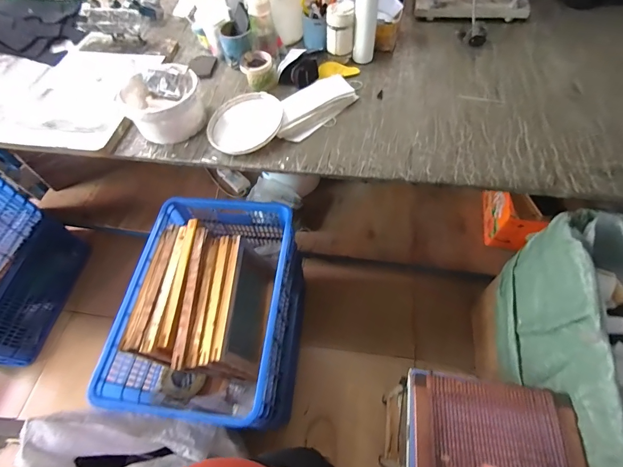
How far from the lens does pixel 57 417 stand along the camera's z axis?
28.62 inches

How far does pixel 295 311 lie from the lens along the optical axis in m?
1.16

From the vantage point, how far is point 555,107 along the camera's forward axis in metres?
0.89

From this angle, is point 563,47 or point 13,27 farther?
point 13,27

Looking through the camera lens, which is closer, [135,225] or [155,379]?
[155,379]

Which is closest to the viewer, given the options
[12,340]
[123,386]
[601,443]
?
[601,443]

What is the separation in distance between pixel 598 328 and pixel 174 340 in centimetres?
94.9

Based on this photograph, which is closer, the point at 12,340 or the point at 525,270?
the point at 525,270

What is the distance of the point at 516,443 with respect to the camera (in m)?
0.69

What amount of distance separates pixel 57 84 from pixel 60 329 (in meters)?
1.01

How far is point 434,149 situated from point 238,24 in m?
0.74

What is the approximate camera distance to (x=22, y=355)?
129.5 centimetres

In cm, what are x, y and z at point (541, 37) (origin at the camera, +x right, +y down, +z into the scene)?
(73.7, -63.0, 107.3)

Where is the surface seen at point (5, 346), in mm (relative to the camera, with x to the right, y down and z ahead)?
(-1141, 421, 1245)

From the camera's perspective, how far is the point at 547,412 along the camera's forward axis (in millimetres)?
713

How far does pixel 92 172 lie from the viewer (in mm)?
1606

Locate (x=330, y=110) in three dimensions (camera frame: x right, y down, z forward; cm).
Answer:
(5.3, -34.6, 94.1)

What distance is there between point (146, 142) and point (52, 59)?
59.0 centimetres

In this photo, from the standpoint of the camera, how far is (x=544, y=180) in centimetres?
77.5

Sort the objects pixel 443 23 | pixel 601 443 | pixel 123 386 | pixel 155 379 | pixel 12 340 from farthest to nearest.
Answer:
pixel 12 340
pixel 443 23
pixel 155 379
pixel 123 386
pixel 601 443

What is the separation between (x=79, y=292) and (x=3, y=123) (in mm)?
843

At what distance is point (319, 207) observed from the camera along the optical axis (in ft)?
4.80

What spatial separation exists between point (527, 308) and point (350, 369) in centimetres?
71.8
